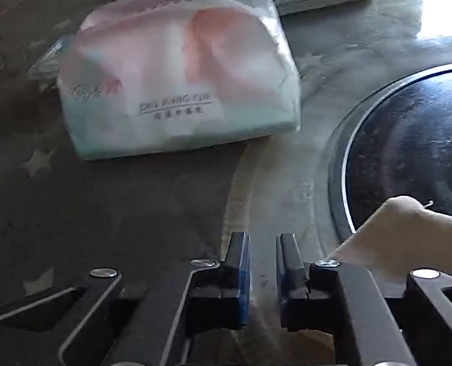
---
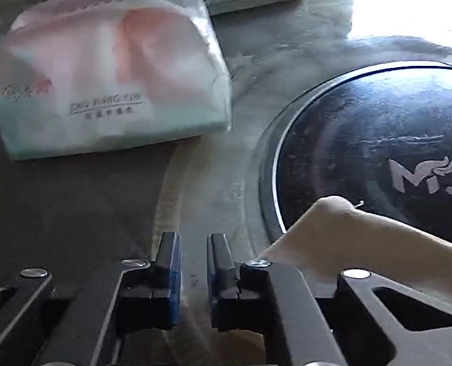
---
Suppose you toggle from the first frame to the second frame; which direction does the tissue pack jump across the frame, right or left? left
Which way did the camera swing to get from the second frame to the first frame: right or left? left
